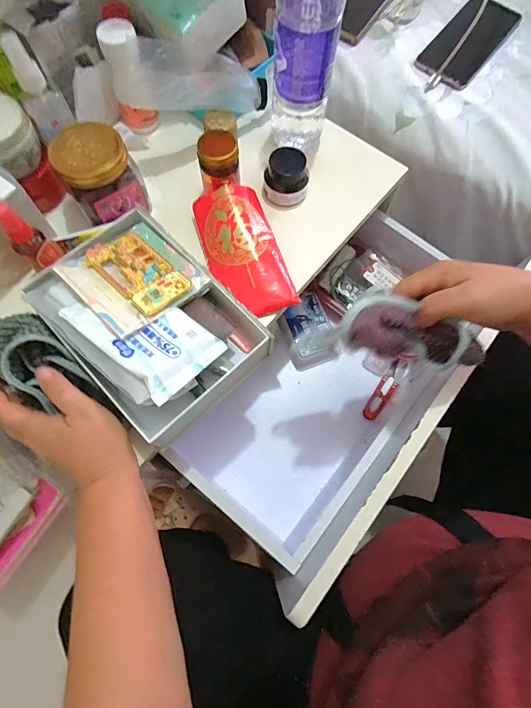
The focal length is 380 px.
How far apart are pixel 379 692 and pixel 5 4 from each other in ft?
2.04

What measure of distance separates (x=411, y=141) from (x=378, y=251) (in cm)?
14.0

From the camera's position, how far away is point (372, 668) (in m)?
0.25

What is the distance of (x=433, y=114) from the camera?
0.47 meters

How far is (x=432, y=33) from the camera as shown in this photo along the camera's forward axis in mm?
500

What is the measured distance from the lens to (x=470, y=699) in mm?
194

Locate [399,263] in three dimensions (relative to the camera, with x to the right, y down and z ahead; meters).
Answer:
(0.190, -0.129, 0.537)

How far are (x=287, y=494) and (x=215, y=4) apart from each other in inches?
22.33

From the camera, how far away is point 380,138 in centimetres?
49.5

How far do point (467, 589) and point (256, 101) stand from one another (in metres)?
0.53

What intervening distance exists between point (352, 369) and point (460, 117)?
1.132 feet

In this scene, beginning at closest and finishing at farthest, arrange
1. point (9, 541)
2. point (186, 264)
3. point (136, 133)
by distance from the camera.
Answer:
point (186, 264) → point (136, 133) → point (9, 541)

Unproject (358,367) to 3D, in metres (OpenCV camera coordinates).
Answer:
(0.134, 0.019, 0.542)

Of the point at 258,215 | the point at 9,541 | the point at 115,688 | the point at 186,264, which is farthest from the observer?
the point at 9,541

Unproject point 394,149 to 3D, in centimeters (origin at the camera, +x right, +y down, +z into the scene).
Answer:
(16.8, -26.7, 49.4)

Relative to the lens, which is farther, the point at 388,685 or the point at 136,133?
the point at 136,133

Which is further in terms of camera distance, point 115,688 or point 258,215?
point 258,215

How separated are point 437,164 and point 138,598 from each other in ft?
1.81

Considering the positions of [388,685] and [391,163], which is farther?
[391,163]

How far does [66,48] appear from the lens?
397 millimetres

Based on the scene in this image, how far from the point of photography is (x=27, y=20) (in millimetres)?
367

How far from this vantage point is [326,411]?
1.709 ft

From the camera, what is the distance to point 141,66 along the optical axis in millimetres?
380
